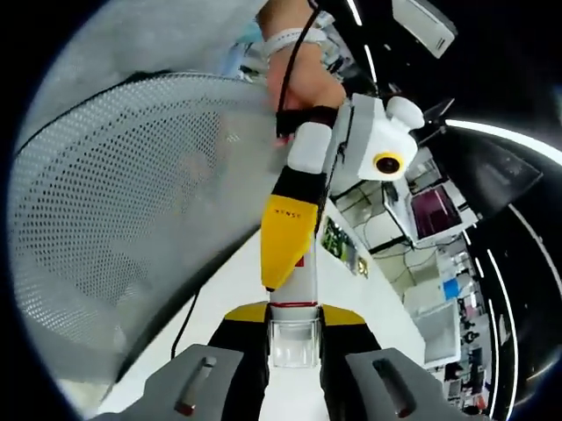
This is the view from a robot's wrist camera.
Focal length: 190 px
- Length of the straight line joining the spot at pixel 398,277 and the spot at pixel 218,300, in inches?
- 124.9in
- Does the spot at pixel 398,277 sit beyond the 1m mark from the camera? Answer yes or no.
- yes
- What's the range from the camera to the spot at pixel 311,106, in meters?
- 0.130m
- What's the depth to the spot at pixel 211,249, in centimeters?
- 25.2cm
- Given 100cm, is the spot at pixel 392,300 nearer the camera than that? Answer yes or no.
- yes
